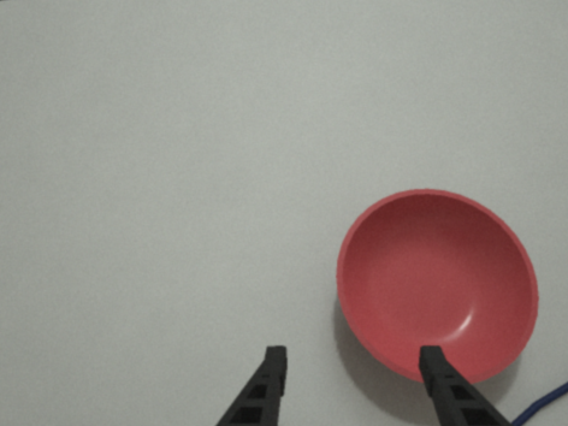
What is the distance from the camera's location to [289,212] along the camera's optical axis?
21.4 centimetres

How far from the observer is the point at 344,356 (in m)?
0.181

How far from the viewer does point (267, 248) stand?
206mm

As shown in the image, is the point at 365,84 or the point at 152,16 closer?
the point at 365,84

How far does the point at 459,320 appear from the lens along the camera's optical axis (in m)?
0.182

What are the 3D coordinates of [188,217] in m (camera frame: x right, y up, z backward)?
(-0.052, -0.003, -0.215)

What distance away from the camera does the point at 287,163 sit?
22.7cm

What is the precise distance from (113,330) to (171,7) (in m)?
0.217

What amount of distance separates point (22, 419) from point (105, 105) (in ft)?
0.575

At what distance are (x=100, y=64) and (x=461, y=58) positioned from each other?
234 mm

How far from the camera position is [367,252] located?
0.630 feet

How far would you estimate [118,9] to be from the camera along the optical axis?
0.281 meters

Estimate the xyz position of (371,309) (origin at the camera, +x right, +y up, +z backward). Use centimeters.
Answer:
(4.3, -4.8, -18.3)

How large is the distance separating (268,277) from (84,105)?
158 mm

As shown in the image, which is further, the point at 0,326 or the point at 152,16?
the point at 152,16

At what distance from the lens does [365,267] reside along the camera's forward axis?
191 mm
